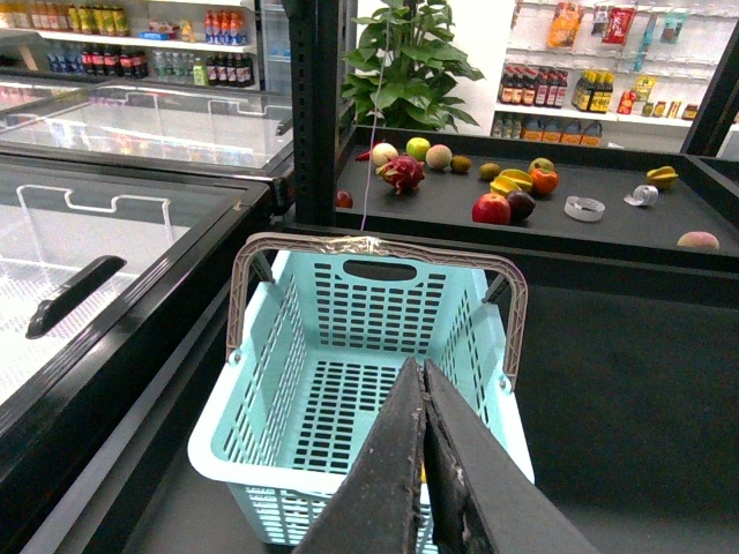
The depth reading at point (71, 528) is 44 cm.
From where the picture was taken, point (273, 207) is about 99 cm away.
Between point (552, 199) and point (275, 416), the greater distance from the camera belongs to point (552, 199).
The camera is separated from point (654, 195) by 137 cm.
